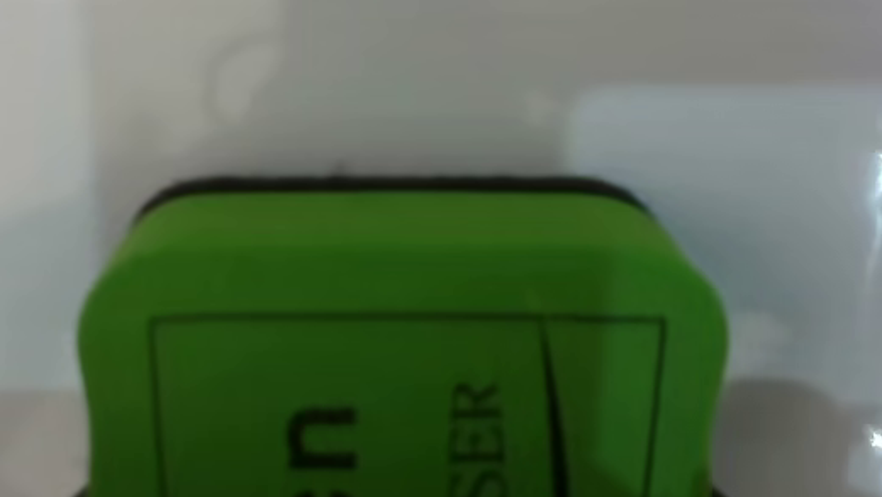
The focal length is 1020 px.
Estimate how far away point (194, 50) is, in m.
0.098
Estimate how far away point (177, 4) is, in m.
0.096
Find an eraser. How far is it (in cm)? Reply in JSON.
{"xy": [404, 414], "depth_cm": 9.1}
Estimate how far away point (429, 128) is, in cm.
10.0
